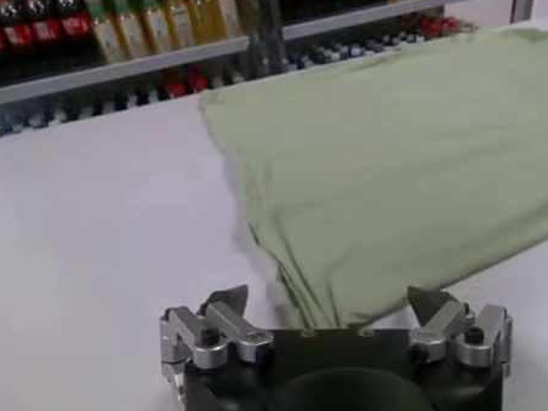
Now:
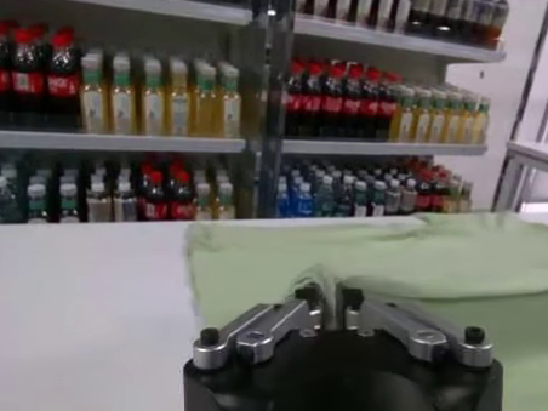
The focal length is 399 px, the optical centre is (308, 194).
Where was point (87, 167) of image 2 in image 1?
[121, 97]
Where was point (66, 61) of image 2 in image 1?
[71, 1]
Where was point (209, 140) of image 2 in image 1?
[215, 44]
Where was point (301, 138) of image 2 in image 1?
[300, 22]
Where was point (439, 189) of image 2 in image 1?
hidden
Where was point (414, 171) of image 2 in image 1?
[422, 29]
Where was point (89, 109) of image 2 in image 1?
[104, 41]
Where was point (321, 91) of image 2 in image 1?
out of view
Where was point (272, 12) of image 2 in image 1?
out of view
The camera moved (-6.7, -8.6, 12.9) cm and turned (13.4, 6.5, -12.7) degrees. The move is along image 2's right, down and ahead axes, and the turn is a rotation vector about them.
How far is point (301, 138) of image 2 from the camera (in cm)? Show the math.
Same point in image 1: (300, 22)
Lens distortion: small
Without the rotation = (300, 22) rotated by (-13.4, -6.5, 12.7) degrees = (283, 121)
Shift in x = 283 - 301 = -18 px
Pixels from centre = 283 - 308 = -25 px
Depth = (focal length * move right - pixels from centre * move ahead) / shift = (399 * (-6.7) - (-25) * 12.9) / (-18) = (-2673.3 - (-322.5)) / (-18) = -2350.8 / (-18) = 130.6 cm
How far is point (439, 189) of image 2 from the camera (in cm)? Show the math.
Same point in image 1: hidden, so can't triangulate
Depth: about 155.5 cm
